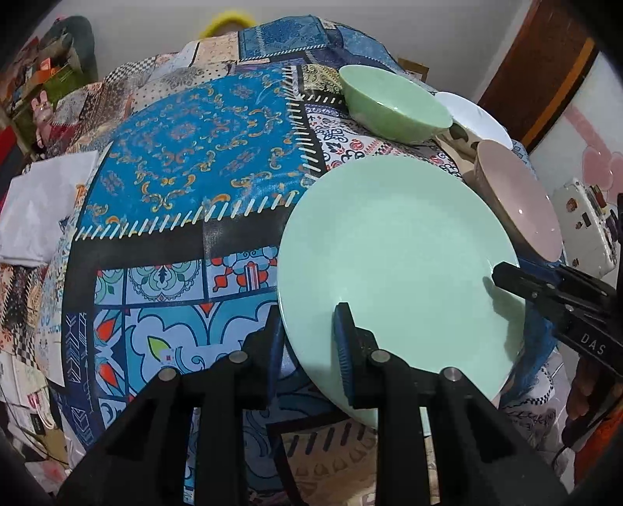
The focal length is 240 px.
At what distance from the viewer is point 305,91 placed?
0.812 feet

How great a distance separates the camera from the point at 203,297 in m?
0.14

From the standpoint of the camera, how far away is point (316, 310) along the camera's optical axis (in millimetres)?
116

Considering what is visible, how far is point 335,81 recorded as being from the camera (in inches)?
10.35

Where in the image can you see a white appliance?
(584,230)

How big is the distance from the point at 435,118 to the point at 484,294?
0.22 metres

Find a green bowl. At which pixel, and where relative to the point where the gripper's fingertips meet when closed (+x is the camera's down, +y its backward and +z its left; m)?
[393,103], offset (-0.241, -0.142, -0.113)

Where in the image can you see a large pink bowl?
(518, 202)

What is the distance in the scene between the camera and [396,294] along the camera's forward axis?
13.5cm

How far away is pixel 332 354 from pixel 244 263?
0.08m

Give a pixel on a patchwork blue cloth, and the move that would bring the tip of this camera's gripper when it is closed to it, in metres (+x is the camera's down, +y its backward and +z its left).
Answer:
(187, 156), offset (-0.127, -0.064, 0.120)

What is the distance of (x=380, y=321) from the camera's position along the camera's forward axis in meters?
0.13

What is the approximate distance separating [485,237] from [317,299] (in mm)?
146

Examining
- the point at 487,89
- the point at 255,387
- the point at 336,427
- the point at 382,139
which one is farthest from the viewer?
the point at 487,89

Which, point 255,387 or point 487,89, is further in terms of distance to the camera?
point 487,89

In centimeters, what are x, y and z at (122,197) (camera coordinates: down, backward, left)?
(-4.9, -16.1, 17.2)

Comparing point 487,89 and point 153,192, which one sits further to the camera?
point 487,89

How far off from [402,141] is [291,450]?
0.29 m

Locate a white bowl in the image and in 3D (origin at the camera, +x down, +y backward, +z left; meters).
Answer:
(479, 117), at (-0.234, -0.290, -0.289)

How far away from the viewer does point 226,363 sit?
0.236 feet

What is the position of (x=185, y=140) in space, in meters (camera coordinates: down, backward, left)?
(-0.115, -0.203, 0.132)

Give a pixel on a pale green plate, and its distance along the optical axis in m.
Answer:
[393, 253], 0.144 m

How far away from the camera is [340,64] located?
1.368 ft
